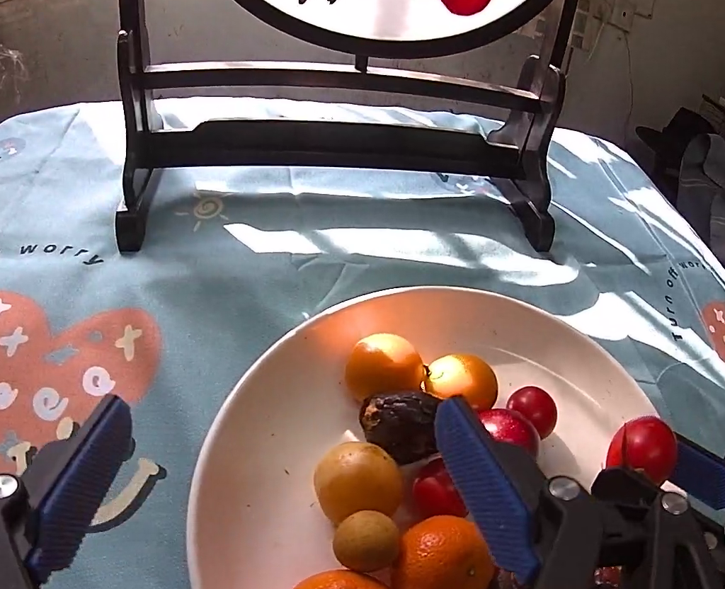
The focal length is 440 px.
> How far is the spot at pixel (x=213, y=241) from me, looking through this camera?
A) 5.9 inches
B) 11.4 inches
B)
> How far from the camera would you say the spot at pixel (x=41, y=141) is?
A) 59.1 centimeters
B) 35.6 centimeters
B)
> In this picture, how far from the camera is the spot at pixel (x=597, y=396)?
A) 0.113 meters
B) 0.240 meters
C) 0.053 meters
B)
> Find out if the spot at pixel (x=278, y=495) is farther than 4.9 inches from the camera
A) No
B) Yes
B)
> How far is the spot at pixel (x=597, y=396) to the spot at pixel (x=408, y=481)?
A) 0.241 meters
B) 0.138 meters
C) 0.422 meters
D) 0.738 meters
B)
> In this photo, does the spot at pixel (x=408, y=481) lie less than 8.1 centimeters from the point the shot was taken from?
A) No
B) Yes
A)
